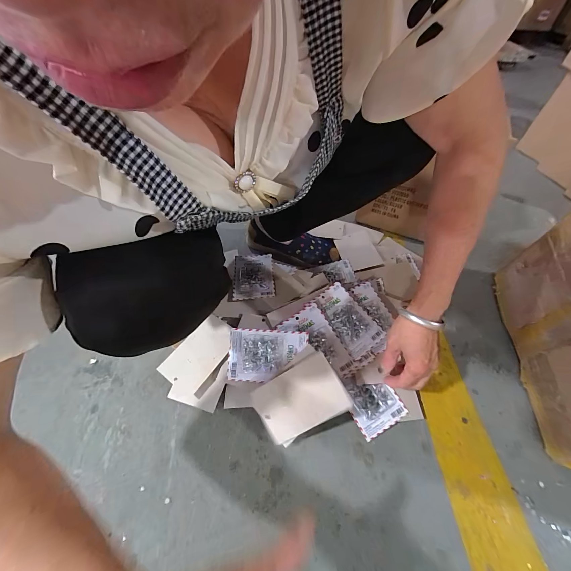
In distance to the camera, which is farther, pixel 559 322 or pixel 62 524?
pixel 559 322

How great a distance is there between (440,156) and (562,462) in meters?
0.463

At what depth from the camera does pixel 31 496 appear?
0.188 meters

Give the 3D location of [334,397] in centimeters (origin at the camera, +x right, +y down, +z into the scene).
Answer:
(6.6, 15.0, 35.7)

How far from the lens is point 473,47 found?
7.70 inches

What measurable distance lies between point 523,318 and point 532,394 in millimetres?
130

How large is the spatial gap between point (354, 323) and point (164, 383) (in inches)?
13.03

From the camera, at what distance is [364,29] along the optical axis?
171 mm

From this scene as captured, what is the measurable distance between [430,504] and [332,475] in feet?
0.437

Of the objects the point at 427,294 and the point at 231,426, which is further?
the point at 231,426

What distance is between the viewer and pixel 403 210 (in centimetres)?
65.0

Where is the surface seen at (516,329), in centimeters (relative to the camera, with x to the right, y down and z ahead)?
(42.9, 8.1, 49.2)

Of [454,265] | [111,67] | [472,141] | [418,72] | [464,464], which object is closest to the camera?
[111,67]

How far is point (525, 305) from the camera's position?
48.4cm

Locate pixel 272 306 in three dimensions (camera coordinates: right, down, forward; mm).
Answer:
(-24, 39, 495)

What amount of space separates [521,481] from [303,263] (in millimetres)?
503

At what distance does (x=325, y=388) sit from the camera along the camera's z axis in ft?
1.187

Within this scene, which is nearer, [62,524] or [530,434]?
[62,524]

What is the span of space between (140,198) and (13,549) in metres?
0.234

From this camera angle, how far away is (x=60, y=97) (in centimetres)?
12.7

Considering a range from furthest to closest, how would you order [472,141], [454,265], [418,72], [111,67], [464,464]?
[464,464] → [454,265] → [472,141] → [418,72] → [111,67]

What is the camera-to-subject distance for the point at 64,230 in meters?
0.147

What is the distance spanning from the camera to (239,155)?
209 millimetres
